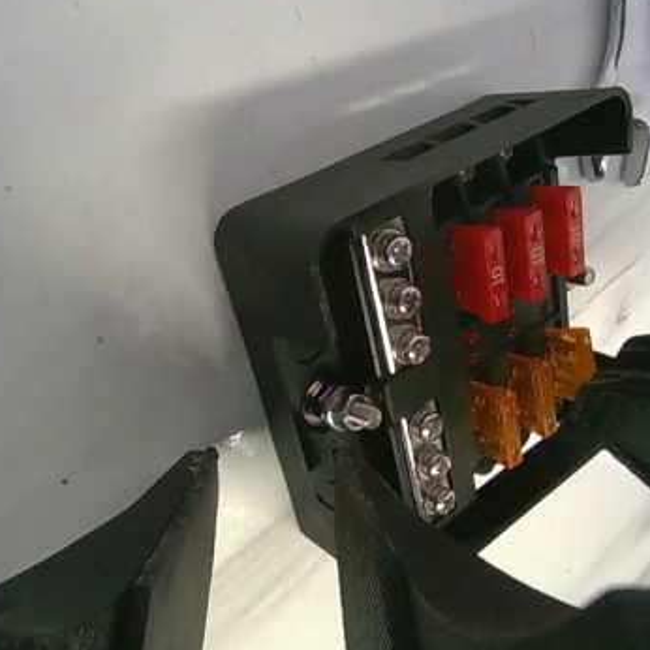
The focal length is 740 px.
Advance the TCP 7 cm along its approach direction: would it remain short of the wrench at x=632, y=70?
Yep
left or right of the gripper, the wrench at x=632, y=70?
I'd say right.
